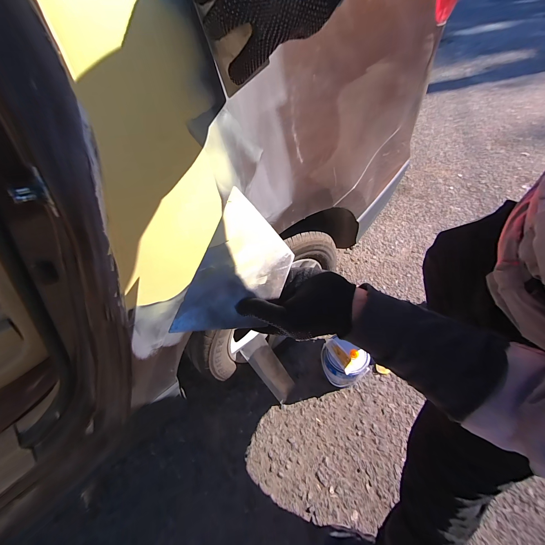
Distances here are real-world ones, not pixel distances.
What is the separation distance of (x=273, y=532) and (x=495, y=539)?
64.2 cm

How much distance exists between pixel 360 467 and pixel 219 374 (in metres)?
0.573

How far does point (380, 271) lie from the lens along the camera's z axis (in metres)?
1.334

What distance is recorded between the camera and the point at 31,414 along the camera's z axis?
1.939ft

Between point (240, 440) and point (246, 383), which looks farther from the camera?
point (246, 383)

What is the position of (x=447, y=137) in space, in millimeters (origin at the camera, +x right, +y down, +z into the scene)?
(1460, -1125, 2108)

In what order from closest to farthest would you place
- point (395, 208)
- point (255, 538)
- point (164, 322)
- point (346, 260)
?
point (164, 322), point (255, 538), point (346, 260), point (395, 208)

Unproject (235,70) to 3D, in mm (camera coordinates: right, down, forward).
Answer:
(-45, -241, 301)

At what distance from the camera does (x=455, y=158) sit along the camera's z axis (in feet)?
6.298

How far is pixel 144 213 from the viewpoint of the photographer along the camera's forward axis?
1.223ft

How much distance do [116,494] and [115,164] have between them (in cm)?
108.5

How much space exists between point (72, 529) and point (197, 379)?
552mm

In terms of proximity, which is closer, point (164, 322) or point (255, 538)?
point (164, 322)

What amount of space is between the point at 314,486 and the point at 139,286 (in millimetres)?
882

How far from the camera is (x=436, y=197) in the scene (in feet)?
5.464

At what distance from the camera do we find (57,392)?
586mm

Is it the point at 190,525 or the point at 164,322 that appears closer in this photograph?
the point at 164,322

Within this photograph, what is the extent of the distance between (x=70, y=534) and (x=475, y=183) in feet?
8.651

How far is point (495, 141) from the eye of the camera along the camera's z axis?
2030 millimetres

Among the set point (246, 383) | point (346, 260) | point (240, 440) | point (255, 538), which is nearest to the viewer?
point (255, 538)

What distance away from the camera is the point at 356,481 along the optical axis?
2.730ft

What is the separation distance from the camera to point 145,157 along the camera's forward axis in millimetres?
362

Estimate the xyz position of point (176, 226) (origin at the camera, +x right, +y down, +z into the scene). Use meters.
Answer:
(-0.150, -0.071, 0.394)
